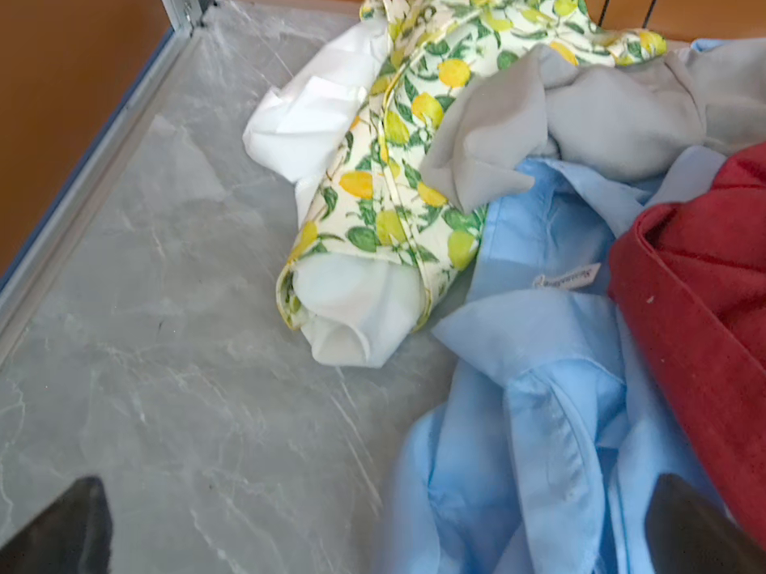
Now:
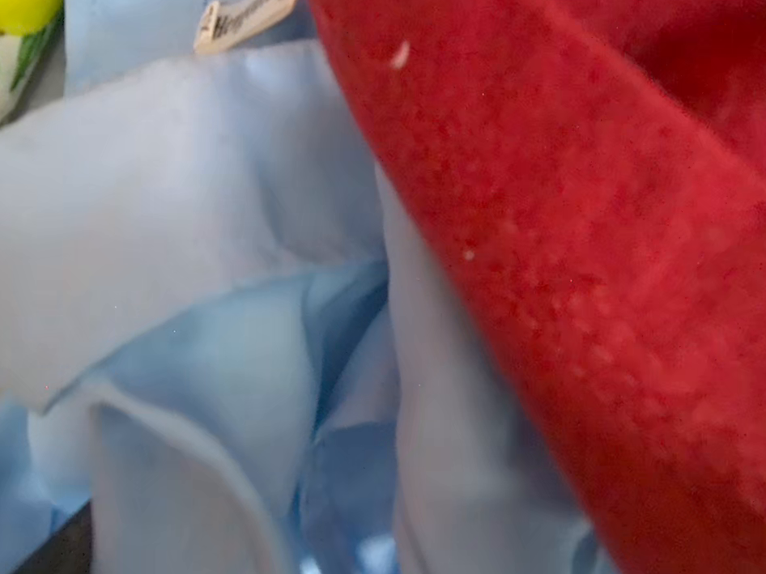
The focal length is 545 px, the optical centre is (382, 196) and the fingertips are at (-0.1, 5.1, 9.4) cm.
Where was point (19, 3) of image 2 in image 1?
[461, 258]
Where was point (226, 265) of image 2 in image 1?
[574, 350]
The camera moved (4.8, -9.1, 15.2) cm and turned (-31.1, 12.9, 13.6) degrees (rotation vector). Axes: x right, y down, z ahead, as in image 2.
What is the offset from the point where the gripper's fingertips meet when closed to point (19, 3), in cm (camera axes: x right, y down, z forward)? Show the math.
Match in image 1: (461, 258)
Lens distortion: small
Without the rotation = (461, 258) rotated by (31.1, -12.9, -13.6) degrees = (312, -59)
Disparity in x = 312 - 19 = 293 px
Pixels from centre = 312 - 382 = -70 px
Depth = (focal length * move right - pixels from centre * move ahead) / disparity = (545 * 4.8 - (-70) * 15.2) / 293 = (2616 - (-1064)) / 293 = 3680 / 293 = 12.6 cm
Right of the camera: about -8.4 cm
Down from the camera: about -4.2 cm
From the fingertips = (right, down, depth) - fingertips = (-8.4, -4.2, 12.6) - (-0.1, 5.1, 9.4) = (-8.3, -9.3, 3.2) cm
Between the fingers? no
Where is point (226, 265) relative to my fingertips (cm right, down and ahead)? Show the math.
Match in image 1: (574, 350)
Lens distortion: small, but non-square pixels can throw off triangulation
Depth by eye: about 8.1 cm
Right of the camera = (x - centre x) * depth / focal length = (226 - 382) * 8.1 / 545 = -2.3 cm
Down from the camera = (y - centre y) * depth / focal length = (265 - 196) * 8.1 / 545 = 1.0 cm
From the fingertips = (right, down, depth) - fingertips = (-2.3, 1.0, 8.1) - (-0.1, 5.1, 9.4) = (-2.2, -4.1, -1.3) cm
Between the fingers? no
